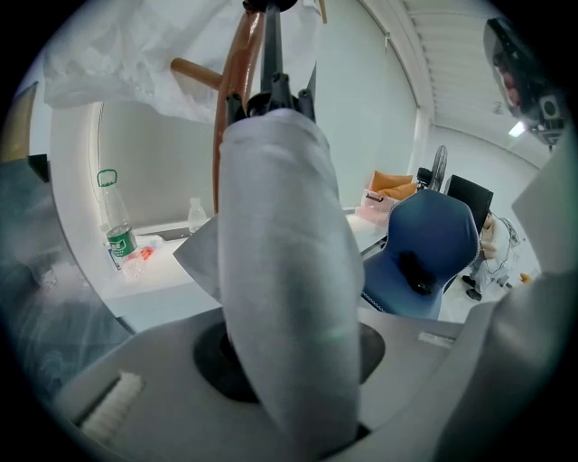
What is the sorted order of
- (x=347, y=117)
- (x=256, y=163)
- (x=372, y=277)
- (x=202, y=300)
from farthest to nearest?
(x=347, y=117), (x=372, y=277), (x=202, y=300), (x=256, y=163)

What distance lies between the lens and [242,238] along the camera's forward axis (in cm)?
6.0

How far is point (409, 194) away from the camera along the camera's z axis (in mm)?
1003

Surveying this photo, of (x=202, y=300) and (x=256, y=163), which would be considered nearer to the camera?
(x=256, y=163)

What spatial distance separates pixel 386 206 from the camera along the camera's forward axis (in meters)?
1.094

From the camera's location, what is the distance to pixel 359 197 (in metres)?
1.228

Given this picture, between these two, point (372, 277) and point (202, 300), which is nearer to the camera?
point (202, 300)

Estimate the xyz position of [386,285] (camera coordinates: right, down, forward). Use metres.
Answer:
(0.378, 0.217, 0.448)

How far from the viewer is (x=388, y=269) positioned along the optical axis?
1.726 feet

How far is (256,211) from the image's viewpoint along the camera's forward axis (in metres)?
0.060

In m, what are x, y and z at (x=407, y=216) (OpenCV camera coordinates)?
(0.590, -0.071, 0.554)

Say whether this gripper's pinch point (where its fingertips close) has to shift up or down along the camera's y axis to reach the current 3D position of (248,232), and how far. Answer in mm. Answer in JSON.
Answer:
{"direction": "up", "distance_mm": 52}

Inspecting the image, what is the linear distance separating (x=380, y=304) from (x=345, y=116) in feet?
3.379

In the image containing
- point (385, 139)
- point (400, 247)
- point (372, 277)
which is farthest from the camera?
point (385, 139)

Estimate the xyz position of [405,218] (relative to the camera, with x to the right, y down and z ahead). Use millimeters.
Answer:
(580, -58, 558)

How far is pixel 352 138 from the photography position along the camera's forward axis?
2.646ft

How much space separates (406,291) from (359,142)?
102.9 cm

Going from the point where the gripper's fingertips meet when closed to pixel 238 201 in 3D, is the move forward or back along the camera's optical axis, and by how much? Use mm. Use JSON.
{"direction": "back", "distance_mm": 47}

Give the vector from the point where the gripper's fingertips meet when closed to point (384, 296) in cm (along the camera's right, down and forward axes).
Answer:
(33.2, 18.5, 29.4)

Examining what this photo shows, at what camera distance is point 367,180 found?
117.5cm

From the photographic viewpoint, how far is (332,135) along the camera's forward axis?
2.298ft

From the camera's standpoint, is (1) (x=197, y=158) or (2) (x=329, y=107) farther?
(2) (x=329, y=107)

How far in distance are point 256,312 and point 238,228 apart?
0.038 metres

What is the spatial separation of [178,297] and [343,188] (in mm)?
1144

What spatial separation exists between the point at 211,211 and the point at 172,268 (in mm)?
272

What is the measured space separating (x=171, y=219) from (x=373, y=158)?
1.540 meters

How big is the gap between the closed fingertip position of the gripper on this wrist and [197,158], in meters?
0.540
